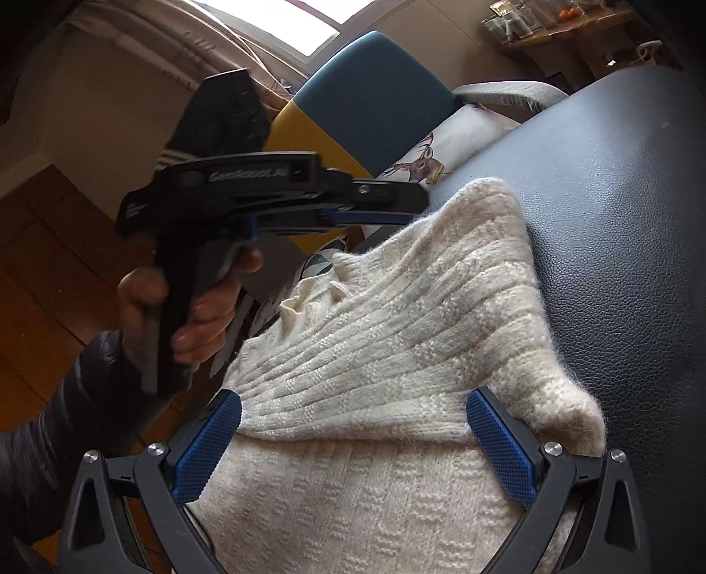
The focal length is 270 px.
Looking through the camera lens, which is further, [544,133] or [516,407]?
[544,133]

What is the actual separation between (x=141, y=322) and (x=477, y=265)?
191 millimetres

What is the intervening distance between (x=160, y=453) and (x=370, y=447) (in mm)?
110

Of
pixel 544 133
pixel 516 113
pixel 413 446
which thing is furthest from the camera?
pixel 516 113

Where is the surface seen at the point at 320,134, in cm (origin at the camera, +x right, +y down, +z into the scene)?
(-10.1, -56.2, 73.6)

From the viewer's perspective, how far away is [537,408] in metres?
0.080

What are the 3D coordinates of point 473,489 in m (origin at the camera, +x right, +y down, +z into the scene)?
(0.048, 0.072, 0.083)

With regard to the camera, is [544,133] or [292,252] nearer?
[544,133]

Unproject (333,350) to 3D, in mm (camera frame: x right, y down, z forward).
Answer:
(-14, 31, 206)

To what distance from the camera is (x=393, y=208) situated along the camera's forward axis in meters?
0.134

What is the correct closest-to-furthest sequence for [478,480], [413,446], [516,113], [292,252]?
[478,480]
[413,446]
[516,113]
[292,252]

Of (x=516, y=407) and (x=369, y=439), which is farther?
(x=369, y=439)

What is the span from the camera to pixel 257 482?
0.622 ft

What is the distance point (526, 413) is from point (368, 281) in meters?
0.167

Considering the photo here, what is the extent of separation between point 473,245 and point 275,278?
3.353 ft

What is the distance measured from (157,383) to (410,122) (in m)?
0.851

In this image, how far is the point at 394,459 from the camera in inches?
4.78

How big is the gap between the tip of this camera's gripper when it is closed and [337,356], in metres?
0.068

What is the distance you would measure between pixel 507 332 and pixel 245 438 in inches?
10.66

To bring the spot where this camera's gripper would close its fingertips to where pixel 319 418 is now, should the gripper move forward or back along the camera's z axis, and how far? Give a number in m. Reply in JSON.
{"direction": "forward", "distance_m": 0.043}

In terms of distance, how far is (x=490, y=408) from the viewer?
88 mm

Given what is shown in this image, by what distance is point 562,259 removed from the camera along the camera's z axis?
11.5cm

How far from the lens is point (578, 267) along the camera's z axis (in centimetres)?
10.4

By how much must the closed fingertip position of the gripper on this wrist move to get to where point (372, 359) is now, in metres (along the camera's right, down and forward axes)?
(0.012, -0.005, 0.038)

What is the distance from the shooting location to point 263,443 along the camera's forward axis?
224 millimetres

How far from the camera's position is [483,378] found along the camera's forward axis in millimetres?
106

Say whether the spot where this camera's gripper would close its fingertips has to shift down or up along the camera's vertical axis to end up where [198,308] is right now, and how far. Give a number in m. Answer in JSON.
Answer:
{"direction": "up", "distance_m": 0.037}
